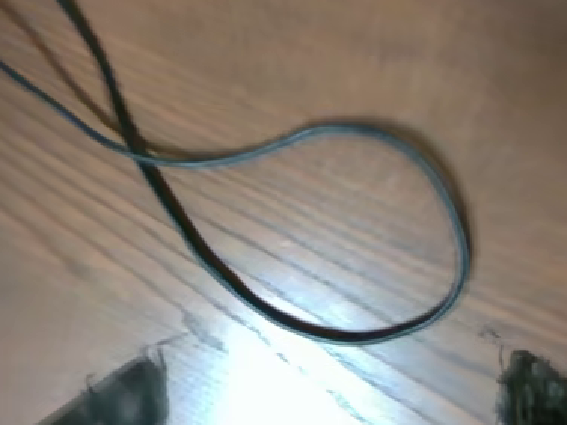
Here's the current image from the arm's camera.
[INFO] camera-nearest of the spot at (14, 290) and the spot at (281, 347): The spot at (281, 347)
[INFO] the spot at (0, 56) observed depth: 0.290 m
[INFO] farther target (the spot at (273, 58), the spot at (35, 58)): The spot at (35, 58)
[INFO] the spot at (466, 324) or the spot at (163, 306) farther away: The spot at (163, 306)
